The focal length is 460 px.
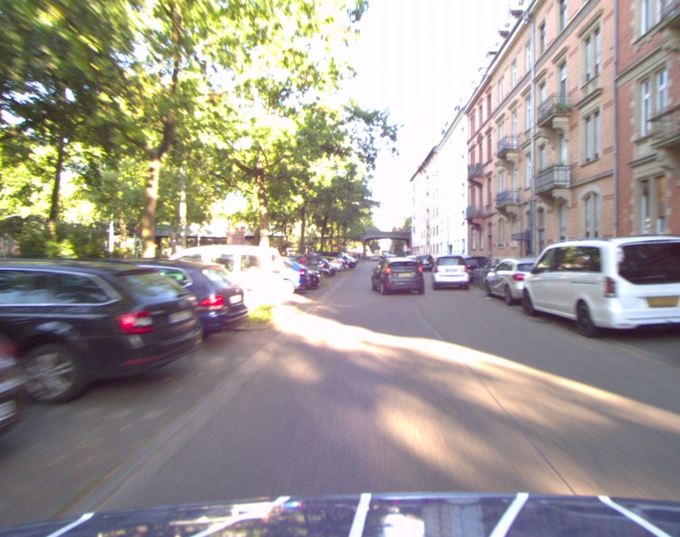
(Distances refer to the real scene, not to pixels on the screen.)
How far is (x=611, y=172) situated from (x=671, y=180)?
13.0ft

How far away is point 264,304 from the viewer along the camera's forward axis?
1221cm

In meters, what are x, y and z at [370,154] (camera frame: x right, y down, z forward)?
(1.49, -5.45, 22.03)

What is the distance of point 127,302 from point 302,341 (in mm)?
4669

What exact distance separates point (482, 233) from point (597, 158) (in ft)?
72.1

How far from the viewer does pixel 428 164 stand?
253ft

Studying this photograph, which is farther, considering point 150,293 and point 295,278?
point 295,278

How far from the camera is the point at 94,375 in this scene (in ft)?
15.8

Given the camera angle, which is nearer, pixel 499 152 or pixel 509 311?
pixel 509 311

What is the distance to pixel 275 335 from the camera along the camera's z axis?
32.6 feet

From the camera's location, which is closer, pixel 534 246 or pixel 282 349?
pixel 282 349

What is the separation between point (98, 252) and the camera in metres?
17.5

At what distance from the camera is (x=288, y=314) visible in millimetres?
13547

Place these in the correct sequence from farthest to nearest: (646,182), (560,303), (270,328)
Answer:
1. (646,182)
2. (270,328)
3. (560,303)

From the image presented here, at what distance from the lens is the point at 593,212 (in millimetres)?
20072

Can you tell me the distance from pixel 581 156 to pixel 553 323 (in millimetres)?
13281

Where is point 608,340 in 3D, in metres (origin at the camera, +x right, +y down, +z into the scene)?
(5.32, 1.42, 8.86)

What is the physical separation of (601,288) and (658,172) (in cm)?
1028

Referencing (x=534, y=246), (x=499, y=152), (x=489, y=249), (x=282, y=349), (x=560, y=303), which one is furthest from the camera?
(x=489, y=249)

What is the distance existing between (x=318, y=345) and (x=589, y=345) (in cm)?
512

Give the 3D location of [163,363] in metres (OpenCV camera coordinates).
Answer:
(-1.89, 1.03, 5.16)

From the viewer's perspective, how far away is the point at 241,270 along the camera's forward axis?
40.8 feet

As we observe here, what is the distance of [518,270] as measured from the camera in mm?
13793
